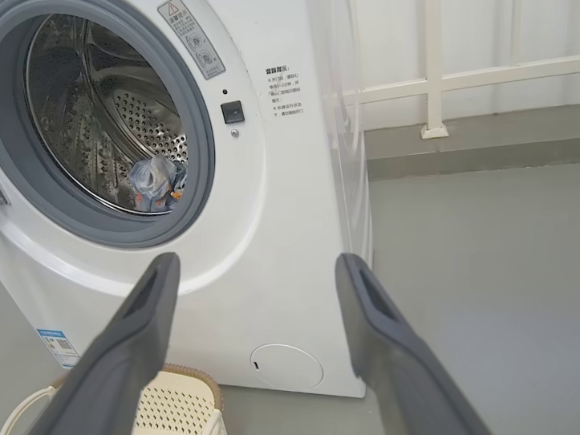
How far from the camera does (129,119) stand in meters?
0.705

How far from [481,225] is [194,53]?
0.739 metres

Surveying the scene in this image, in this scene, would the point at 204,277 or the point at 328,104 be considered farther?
the point at 204,277

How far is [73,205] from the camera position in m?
0.519

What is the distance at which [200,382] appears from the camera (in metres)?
0.493

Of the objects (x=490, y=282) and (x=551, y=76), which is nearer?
(x=490, y=282)

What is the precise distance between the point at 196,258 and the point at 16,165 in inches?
10.51

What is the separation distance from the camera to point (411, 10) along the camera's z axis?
97.6 cm

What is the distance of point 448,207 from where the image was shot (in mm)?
952

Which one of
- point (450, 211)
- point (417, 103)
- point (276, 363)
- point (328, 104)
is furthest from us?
point (417, 103)

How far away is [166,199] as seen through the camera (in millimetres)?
559

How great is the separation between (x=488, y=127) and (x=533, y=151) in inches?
5.35

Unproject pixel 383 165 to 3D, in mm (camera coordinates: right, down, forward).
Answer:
(245, -137, 1064)

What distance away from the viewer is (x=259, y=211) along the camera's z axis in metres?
0.416

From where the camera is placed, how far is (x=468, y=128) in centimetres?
110.9

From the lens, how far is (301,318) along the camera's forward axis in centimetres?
48.6

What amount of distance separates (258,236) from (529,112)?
1010 mm

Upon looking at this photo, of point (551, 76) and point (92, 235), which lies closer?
point (92, 235)

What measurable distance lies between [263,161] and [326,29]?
0.455 feet

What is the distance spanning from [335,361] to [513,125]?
0.873 meters

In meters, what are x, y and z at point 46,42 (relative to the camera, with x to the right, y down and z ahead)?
(-0.331, -0.239, 0.489)

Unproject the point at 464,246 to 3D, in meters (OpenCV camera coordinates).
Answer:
(0.347, 0.058, 0.825)

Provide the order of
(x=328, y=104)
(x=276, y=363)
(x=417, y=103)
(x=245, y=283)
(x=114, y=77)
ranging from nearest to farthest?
1. (x=328, y=104)
2. (x=245, y=283)
3. (x=276, y=363)
4. (x=114, y=77)
5. (x=417, y=103)
